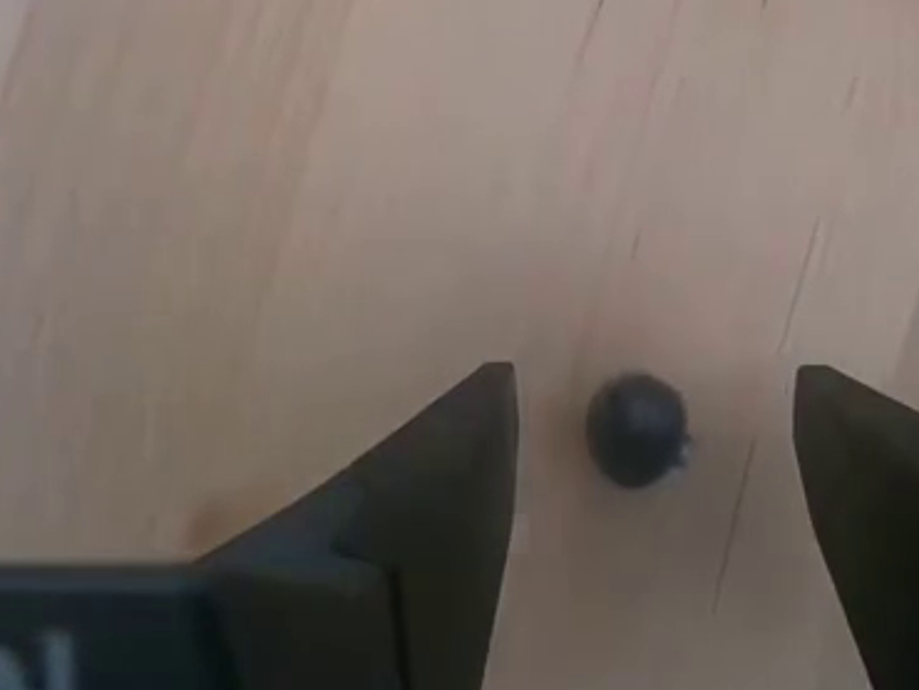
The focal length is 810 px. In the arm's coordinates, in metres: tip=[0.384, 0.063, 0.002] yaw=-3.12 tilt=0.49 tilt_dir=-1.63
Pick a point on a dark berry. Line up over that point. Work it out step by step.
Dark berry: pixel (637, 430)
Going straight down, the gripper lands at: (642, 417)
Offset right in the picture: about -0.001 m
Offset up in the picture: about -0.002 m
Picture right, in the arm's axes = (cos(yaw), sin(yaw)) = (cos(-3.12), sin(-3.12)) = (-1.000, -0.022)
Picture up, in the arm's axes = (-sin(yaw), cos(yaw)) = (0.022, -1.000)
Move = offset right * picture right + offset up * picture up = -0.001 * (-1.000, -0.022) + (-0.002) * (0.022, -1.000) = (0.001, 0.002) m
New position = tip + move = (0.384, 0.063) + (0.001, 0.002) = (0.385, 0.065) m
Length of the move = sqrt(0.001^2 + 0.002^2) = 0.002 m
Lined up before the move (within 0.02 m)? 0.002 < 0.02, so yes
